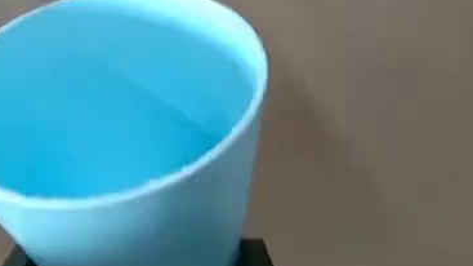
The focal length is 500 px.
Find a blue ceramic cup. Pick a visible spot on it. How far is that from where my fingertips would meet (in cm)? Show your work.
Where the fingertips would meet: pixel (144, 256), depth ≈ 15.6 cm
Blue ceramic cup: pixel (99, 123), depth ≈ 16.3 cm
Ahead = object depth − fingertip depth = 16.3 − 15.6 = 0.7 cm
Right of the fingertips ≈ -1.5 cm
Down from the fingertips ≈ -4.1 cm
Distance = √(ahead² + right² + down²) = √(0.7² + (-1.5)² + (-4.1)²) = 4.4 cm
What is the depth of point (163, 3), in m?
0.140
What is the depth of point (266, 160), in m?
0.199
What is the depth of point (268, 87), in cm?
23.2
